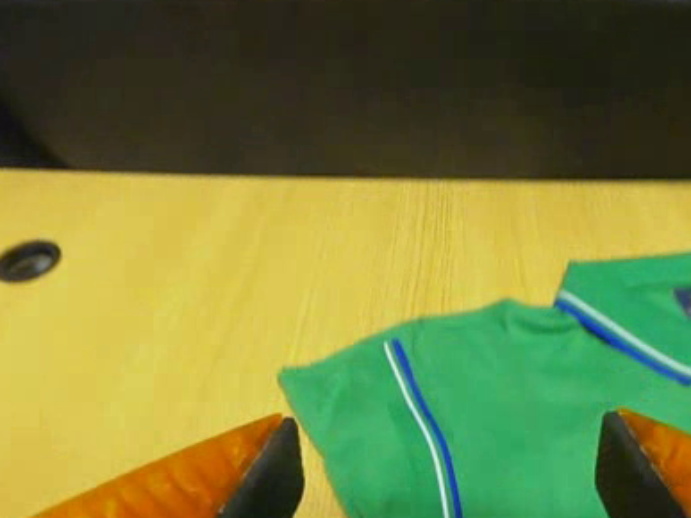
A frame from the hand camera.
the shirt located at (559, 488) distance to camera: 22 centimeters
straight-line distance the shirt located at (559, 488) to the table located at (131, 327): 25 centimeters
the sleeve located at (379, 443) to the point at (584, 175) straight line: 27 centimeters
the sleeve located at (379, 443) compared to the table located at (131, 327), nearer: the sleeve
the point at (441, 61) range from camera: 35 centimeters
